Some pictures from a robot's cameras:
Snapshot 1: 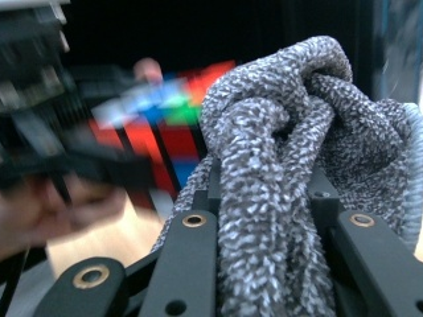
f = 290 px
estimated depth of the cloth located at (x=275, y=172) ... 7.2 cm
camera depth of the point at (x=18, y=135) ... 16.9 cm
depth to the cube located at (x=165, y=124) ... 14.0 cm
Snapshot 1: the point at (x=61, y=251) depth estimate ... 36.3 cm
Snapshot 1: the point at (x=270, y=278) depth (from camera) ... 5.9 cm
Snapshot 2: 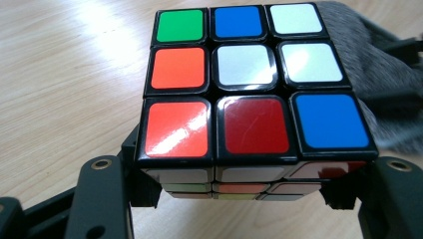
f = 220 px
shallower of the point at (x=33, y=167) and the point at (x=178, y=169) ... The point at (x=178, y=169)
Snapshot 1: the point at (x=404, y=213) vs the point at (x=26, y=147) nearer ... The point at (x=404, y=213)
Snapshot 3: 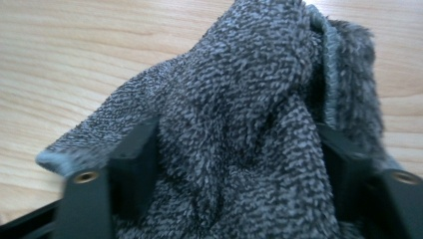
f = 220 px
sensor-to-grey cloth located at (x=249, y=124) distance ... 7.4 cm
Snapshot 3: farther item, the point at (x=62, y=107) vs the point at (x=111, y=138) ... The point at (x=62, y=107)
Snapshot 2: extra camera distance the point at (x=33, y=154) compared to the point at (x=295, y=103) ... 10.3 cm
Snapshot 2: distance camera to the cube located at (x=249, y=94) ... 7.1 cm
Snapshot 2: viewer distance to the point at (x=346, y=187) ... 8.0 cm
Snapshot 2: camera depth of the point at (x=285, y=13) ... 8.5 cm
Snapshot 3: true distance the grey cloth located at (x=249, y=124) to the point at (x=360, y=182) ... 3.8 cm
